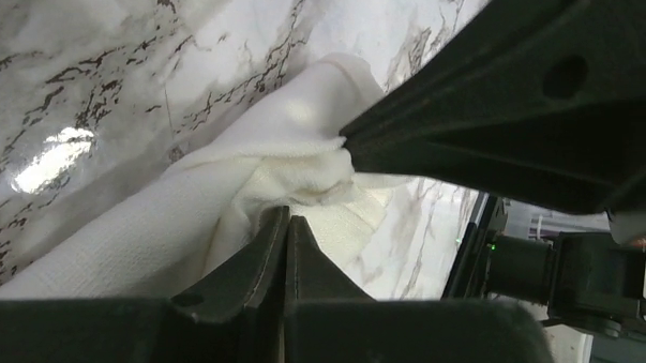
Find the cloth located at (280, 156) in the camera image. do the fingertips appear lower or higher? lower
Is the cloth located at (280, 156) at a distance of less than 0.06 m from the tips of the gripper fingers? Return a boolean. true
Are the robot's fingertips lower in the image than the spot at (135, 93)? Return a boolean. true
